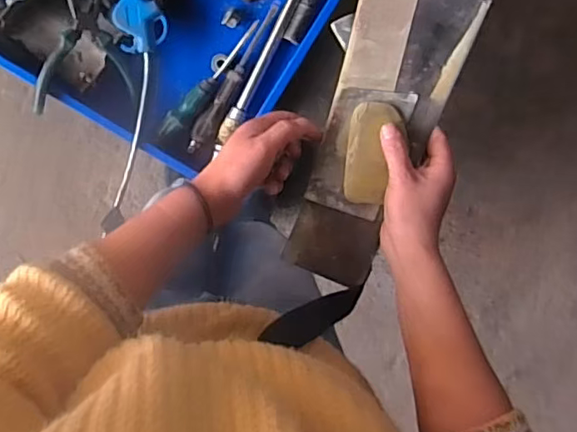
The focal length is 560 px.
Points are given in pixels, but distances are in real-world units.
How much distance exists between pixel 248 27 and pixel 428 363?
433mm

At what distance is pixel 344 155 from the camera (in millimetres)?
527

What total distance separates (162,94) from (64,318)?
1.324 ft

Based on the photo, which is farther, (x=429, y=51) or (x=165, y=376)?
(x=429, y=51)

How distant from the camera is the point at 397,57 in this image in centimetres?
51.5

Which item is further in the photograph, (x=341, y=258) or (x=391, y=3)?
(x=341, y=258)

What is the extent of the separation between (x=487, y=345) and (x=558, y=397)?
10.47 inches

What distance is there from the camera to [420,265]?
1.592ft

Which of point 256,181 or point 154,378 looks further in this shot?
point 256,181

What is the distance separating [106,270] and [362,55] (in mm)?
296

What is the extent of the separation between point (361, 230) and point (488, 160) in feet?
3.15

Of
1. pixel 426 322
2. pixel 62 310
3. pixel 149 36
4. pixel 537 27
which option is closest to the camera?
pixel 62 310

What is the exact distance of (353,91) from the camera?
0.52 metres

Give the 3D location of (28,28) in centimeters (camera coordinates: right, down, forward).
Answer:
(-31.3, -22.8, 64.9)

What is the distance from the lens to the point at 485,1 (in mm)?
505

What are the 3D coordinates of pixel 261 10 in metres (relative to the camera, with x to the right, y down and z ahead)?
(-0.033, -0.257, 0.662)

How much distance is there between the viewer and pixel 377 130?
51.9 centimetres

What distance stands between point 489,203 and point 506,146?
6.00 inches

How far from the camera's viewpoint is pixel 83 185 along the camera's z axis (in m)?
1.37

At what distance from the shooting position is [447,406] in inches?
18.11

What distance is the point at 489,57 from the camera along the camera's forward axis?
4.337 ft

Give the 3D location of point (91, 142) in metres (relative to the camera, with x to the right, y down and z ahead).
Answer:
(-0.476, -0.183, 1.340)

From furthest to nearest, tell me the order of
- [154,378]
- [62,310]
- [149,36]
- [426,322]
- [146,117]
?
[146,117], [149,36], [426,322], [62,310], [154,378]
